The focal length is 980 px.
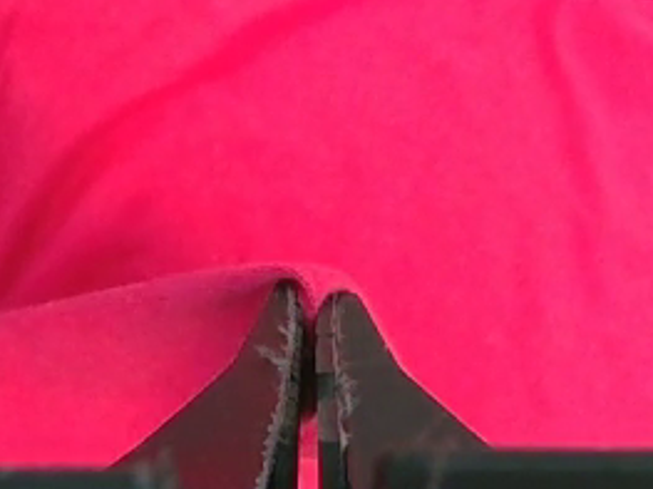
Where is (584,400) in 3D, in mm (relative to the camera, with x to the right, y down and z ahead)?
(88, 53, 333)

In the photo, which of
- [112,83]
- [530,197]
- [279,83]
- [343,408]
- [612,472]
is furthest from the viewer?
[530,197]

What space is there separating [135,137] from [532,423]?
0.159 metres

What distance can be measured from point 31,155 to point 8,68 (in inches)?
1.03

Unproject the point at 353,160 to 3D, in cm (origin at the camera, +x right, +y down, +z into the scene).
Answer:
(0.9, -2.8, 31.6)

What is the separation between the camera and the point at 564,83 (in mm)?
345

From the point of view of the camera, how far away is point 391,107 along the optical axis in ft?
1.058

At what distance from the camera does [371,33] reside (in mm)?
323

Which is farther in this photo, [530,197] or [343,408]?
[530,197]

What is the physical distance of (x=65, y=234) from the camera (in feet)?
0.914

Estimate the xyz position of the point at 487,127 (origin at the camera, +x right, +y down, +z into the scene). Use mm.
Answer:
(56, -40, 334)

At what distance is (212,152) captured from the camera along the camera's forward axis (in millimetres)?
298

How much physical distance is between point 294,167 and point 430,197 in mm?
48

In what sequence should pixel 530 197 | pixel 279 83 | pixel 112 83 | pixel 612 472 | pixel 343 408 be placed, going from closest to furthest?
pixel 612 472 < pixel 343 408 < pixel 112 83 < pixel 279 83 < pixel 530 197

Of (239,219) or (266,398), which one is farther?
(239,219)

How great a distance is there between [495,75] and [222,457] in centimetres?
27.2

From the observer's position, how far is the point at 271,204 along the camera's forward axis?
11.95 inches

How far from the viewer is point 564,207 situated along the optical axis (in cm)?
34.0

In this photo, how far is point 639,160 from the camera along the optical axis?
0.352 metres

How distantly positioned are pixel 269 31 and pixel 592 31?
0.397 feet

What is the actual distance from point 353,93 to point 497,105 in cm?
5.3

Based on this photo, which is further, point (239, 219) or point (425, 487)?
point (239, 219)

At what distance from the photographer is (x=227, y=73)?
30.3 cm
